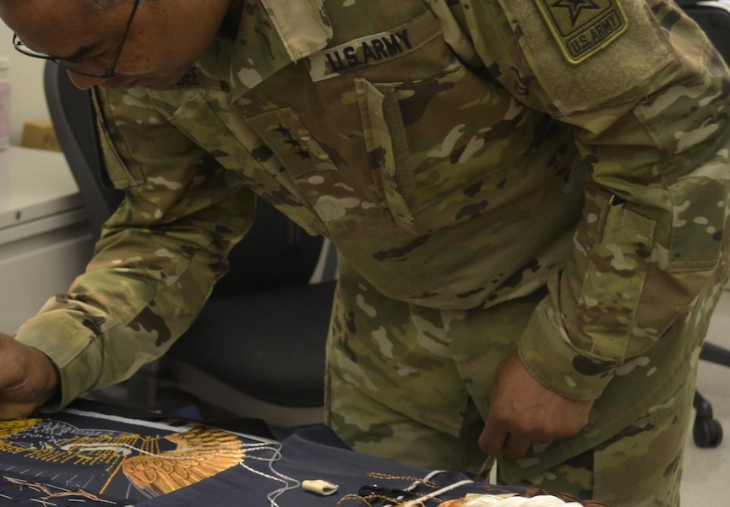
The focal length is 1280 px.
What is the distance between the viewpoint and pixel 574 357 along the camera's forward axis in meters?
1.27

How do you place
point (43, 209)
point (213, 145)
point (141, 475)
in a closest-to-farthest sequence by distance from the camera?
point (141, 475) < point (213, 145) < point (43, 209)

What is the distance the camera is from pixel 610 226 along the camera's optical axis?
4.00 feet

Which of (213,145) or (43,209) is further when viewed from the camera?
(43,209)

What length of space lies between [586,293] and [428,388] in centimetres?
29

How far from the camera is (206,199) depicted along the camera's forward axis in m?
1.47

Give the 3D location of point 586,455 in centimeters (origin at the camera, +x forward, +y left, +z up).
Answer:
(144, -24, -22)

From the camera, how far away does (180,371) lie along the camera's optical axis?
7.80 ft

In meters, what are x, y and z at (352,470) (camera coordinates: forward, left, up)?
(1.15, 0.01, -0.19)

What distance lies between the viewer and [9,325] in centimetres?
238

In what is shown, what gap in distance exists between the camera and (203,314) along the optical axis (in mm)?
2406

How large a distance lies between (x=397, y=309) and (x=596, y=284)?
0.31m

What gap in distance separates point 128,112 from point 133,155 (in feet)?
0.18

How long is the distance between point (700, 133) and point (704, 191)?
5 cm

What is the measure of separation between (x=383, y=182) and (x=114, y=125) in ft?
1.07

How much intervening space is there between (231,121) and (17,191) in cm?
131

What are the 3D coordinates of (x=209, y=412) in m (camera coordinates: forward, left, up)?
(2.46, 0.30, -0.31)

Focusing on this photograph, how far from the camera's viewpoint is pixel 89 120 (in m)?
2.38

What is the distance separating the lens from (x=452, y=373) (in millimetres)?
1459

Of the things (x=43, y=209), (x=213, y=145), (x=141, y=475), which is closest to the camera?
(x=141, y=475)

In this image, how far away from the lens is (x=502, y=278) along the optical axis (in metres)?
1.40

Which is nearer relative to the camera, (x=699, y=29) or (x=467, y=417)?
(x=699, y=29)
